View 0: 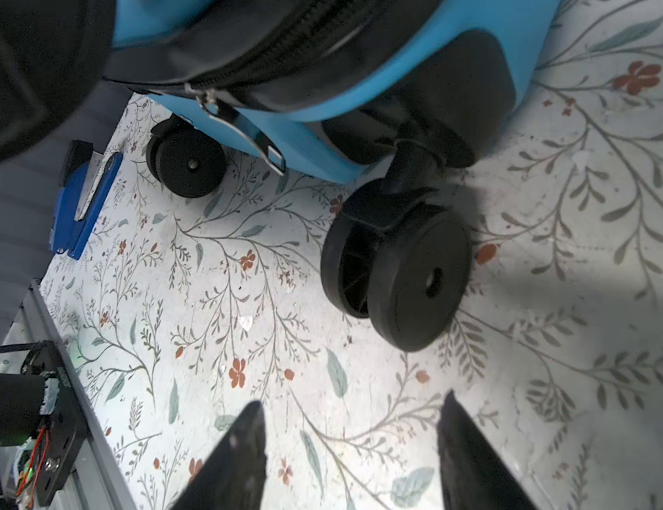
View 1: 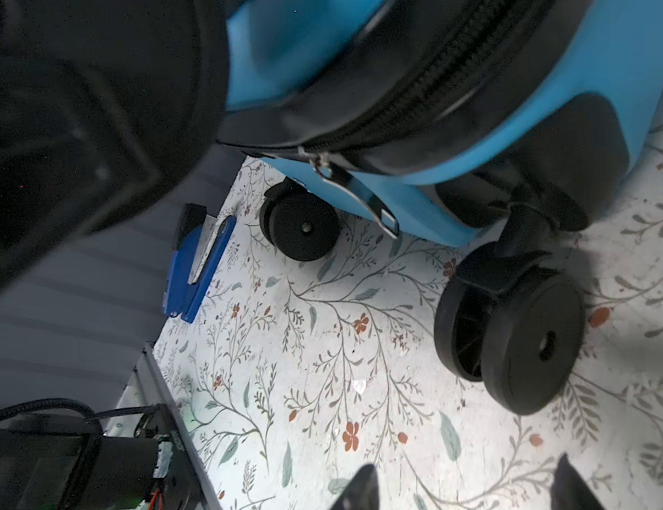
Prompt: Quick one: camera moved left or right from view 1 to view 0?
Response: Right.

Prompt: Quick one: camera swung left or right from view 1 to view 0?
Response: Right.

